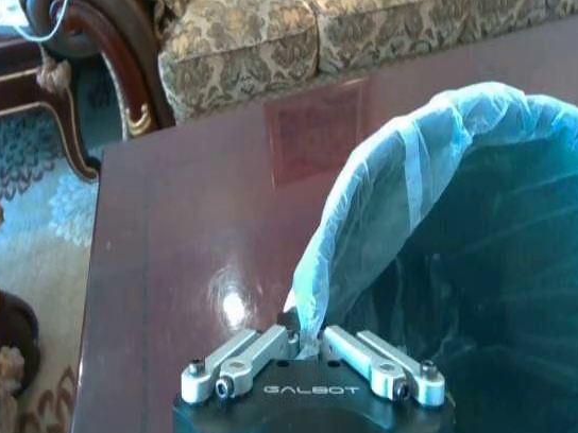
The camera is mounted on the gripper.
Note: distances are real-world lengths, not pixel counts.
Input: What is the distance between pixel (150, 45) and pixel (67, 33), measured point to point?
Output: About 22.5 cm.
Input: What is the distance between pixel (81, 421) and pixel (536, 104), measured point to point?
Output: About 56.0 cm.
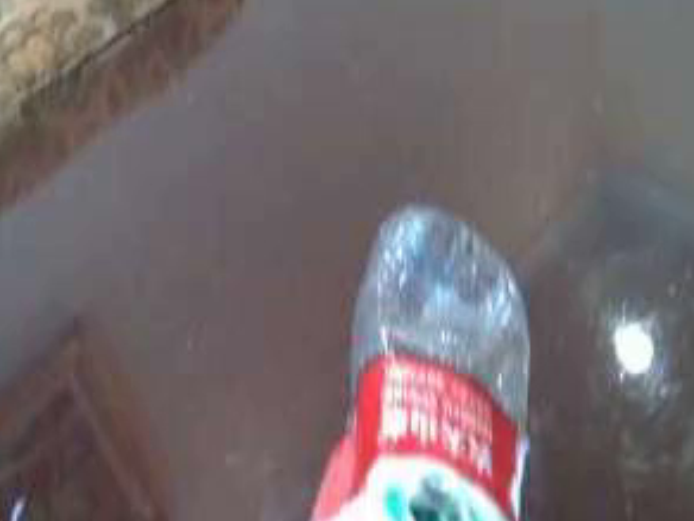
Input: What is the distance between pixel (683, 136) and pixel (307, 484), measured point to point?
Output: About 20.3 cm.
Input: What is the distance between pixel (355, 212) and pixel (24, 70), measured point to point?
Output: About 70.7 cm.
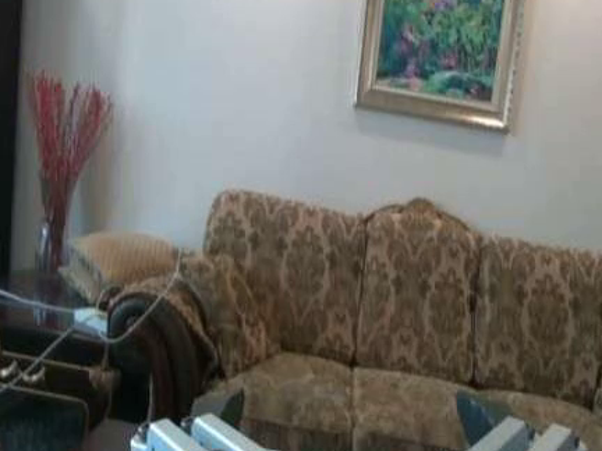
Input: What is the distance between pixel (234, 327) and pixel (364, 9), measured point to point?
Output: About 138.1 cm.
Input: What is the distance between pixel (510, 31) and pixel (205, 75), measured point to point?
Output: About 154.3 cm.
